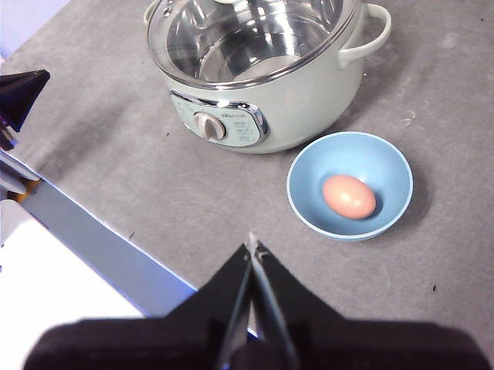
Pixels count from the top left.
The true width of the ridged blue bowl is 4.7 inches.
